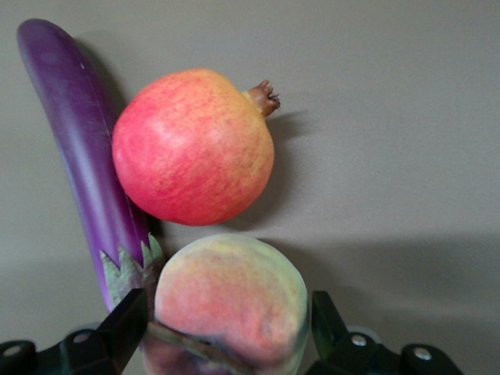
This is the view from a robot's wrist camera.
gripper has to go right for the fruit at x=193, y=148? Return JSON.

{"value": false}

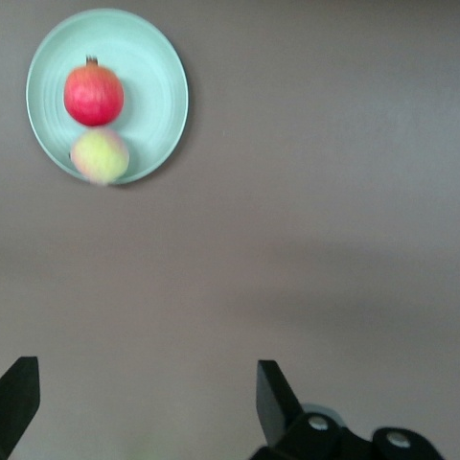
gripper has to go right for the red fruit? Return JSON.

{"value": false}

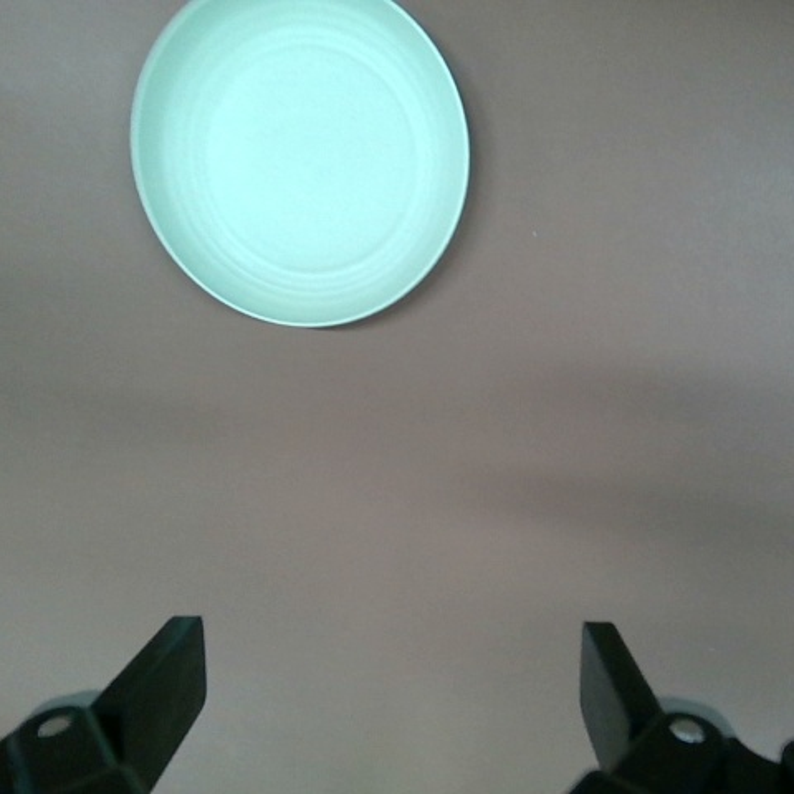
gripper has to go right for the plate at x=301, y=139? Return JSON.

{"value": false}

